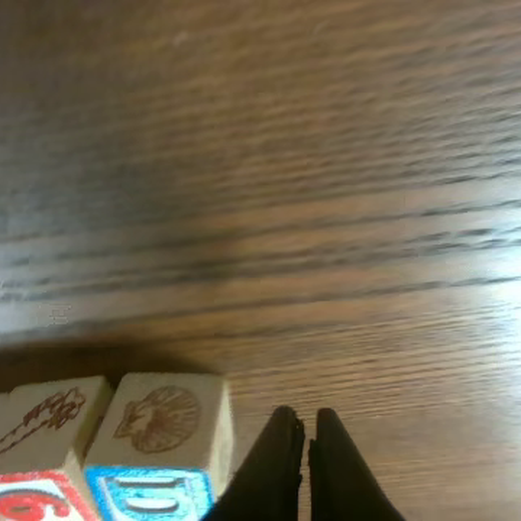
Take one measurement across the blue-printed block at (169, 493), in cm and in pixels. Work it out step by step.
True size ≈ 3.0 cm
Endpoints: (91, 493), (212, 493)
Size in pixels = 212 - 91 = 121 px
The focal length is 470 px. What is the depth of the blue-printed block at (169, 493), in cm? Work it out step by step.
Distance from the camera = focal length · true size / size in pixels = 470 · 3.0 / 121 = 11.7 cm
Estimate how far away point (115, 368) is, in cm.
13.5
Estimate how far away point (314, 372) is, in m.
0.135
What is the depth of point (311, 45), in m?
0.089
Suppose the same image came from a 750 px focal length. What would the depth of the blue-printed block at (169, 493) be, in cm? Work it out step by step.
Distance from the camera = focal length · true size / size in pixels = 750 · 3.0 / 121 = 18.6 cm
